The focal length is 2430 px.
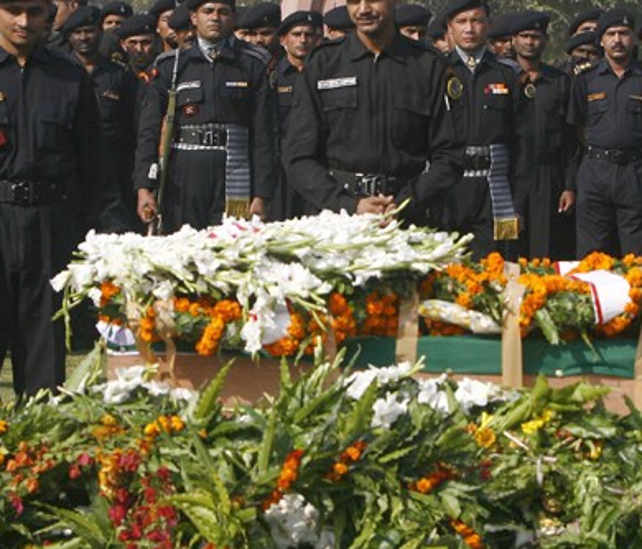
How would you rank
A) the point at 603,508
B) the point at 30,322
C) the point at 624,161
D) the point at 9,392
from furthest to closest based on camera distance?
1. the point at 624,161
2. the point at 9,392
3. the point at 30,322
4. the point at 603,508

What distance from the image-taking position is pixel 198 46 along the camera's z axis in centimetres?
1536

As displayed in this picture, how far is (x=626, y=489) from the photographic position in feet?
22.4

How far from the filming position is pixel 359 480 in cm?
677

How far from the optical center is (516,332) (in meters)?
7.61

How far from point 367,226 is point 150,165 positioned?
25.8ft

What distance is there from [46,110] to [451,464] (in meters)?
3.39

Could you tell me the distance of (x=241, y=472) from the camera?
676 centimetres

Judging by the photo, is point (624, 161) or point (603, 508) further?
point (624, 161)

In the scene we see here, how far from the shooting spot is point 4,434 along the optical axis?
736 centimetres

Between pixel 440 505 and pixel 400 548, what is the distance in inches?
7.3

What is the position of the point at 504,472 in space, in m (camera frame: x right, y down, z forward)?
(0.52, 0.56, 6.91)

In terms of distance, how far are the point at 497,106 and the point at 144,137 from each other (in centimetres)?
230

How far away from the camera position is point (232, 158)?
15.3 metres

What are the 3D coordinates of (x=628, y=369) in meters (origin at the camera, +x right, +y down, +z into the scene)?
(0.98, 0.30, 7.78)

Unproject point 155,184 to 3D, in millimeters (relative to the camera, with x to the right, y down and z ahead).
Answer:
(-1060, -575, 15588)

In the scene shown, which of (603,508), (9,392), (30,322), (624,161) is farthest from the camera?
(624,161)

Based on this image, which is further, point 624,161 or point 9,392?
point 624,161

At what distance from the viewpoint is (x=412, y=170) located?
396 inches

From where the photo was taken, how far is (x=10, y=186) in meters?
9.69

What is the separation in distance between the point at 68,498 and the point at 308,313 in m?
0.93

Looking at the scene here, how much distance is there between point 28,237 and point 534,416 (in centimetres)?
309
